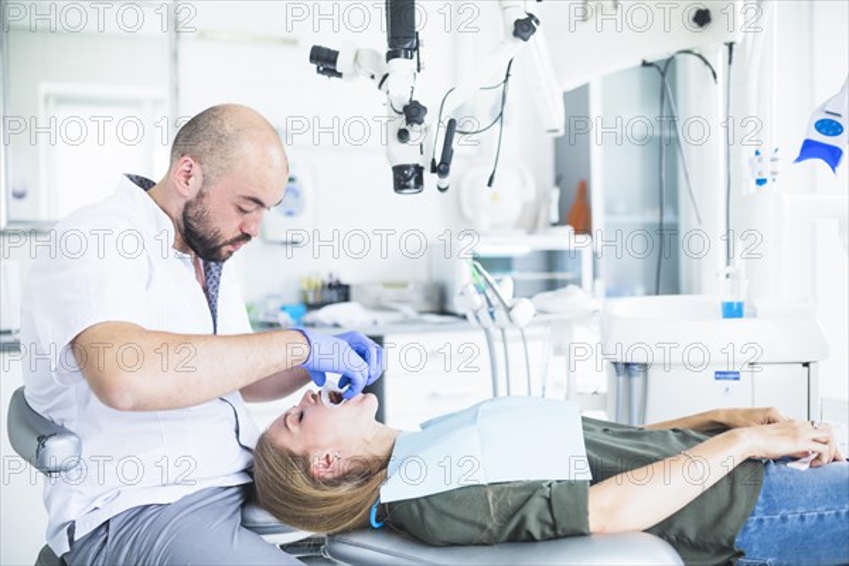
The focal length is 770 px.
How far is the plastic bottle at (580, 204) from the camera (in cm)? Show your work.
Edge pixels: (580, 180), (580, 234)
True size: about 22.5 cm
Size in pixels = 234 - 180 = 54 px
Distance from the camera = focal length * true size / size in pixels = 770 * 22.5 / 54 = 320.8 cm
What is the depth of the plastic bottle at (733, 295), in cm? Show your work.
Edge pixels: (734, 266), (733, 318)
True size: about 11.9 cm
Size in pixels = sqrt((734 - 733)^2 + (318 - 266)^2) = 52 px
Distance from the camera = focal length * true size / size in pixels = 770 * 11.9 / 52 = 176.2 cm
